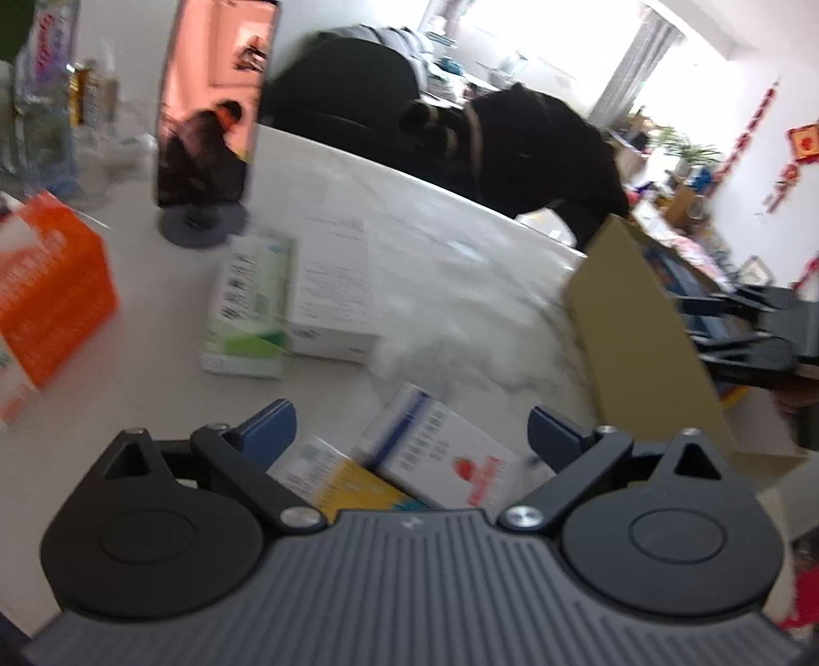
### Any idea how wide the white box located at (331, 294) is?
2.3 inches

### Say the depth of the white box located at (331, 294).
10.1 inches

